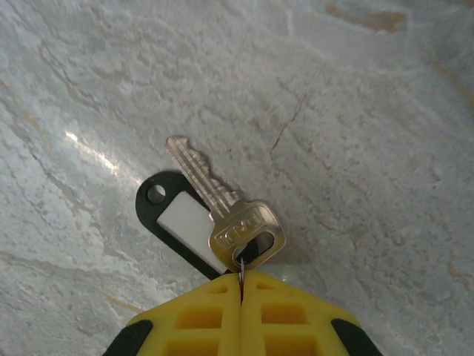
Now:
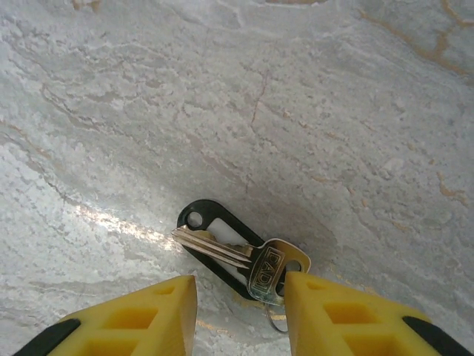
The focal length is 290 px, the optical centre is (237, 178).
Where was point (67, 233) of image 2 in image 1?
[46, 212]
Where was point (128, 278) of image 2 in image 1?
[103, 273]
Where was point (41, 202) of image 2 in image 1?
[21, 172]
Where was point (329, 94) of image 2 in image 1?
[366, 140]
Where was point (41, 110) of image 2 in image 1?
[35, 70]
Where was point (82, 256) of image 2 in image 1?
[58, 240]
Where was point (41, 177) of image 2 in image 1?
[26, 146]
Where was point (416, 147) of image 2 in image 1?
[439, 220]
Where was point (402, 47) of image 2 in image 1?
[463, 109]
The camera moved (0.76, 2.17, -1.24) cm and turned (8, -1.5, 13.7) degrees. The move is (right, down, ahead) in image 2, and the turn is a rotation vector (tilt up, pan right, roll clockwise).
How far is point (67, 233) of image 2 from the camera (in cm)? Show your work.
Match in image 1: (46, 212)
Lens distortion: small
Corrected for the turn = (46, 212) rotated by (-8, 1.5, -13.7) degrees = (68, 298)
Disparity in y = 298 − 233 = 65 px
Pixels from centre = 298 − 178 = 120 px
Depth = (focal length × move down − pixels from centre × move ahead) ÷ disparity = (290 × 2.17 − 120 × (-1.24)) ÷ 65 = (629.3 − (-148.8)) ÷ 65 = 778.1 ÷ 65 = 12.0 cm
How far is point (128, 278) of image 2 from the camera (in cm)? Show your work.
Match in image 1: (103, 273)
Lens distortion: small
Corrected for the turn = (103, 273) rotated by (-8, 1.5, -13.7) degrees = (136, 349)
Disparity in y = 349 − 278 = 71 px
Pixels from centre = 349 − 178 = 171 px
Depth = (focal length × move down − pixels from centre × move ahead) ÷ disparity = (290 × 2.17 − 171 × (-1.24)) ÷ 71 = (629.3 − (-212.04)) ÷ 71 = 841.34 ÷ 71 = 11.8 cm
